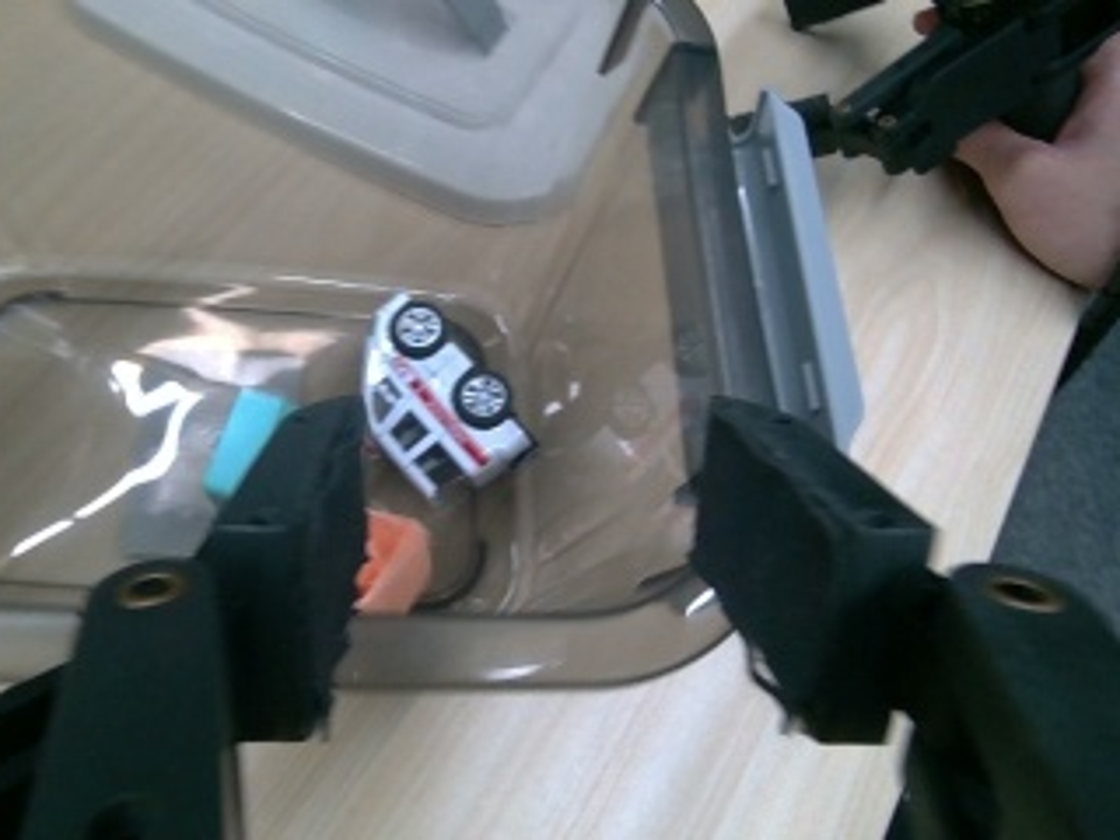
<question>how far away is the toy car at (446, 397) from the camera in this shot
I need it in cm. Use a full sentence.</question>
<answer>The distance between the lens and the toy car at (446, 397) is 21.9 cm.</answer>
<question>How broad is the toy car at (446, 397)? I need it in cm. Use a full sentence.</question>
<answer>The width across the toy car at (446, 397) works out to 3.8 cm.</answer>
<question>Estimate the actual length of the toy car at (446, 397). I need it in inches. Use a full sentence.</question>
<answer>Measured end to end, the toy car at (446, 397) is approximately 2.2 in.</answer>
